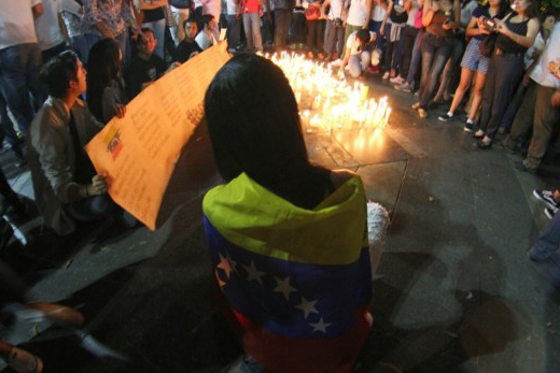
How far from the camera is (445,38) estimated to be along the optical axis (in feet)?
20.3

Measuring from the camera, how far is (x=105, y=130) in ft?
8.46

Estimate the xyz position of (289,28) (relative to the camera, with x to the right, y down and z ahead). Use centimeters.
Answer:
(32, -507, 1131)

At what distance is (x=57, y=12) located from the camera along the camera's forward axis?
5.11 metres

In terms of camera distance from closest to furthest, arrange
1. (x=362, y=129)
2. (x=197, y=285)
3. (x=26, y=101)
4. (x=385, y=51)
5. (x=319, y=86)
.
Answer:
(x=197, y=285) < (x=26, y=101) < (x=362, y=129) < (x=319, y=86) < (x=385, y=51)

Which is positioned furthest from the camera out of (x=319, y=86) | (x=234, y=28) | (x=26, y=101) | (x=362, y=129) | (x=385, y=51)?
(x=234, y=28)

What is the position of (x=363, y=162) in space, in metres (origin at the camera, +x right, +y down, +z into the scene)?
(1.15, -0.32, 4.77)

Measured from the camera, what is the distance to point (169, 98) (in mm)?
3782

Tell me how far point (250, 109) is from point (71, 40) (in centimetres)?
631

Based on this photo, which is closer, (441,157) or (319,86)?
(441,157)

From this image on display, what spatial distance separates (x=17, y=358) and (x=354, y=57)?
310 inches

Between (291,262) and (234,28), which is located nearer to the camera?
(291,262)

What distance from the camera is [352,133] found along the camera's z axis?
5.55 meters

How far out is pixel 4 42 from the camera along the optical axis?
4.18 metres

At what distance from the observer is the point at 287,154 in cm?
151

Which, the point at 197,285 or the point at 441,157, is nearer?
the point at 197,285

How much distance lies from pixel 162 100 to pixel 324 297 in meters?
2.77

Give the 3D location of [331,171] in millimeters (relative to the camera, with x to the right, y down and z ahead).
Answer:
(256, -75, 1733)

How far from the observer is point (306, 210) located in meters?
1.51

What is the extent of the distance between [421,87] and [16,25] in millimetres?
6311

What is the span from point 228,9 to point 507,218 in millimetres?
9600

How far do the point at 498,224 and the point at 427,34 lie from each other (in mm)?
4206

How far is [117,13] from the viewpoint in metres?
5.58
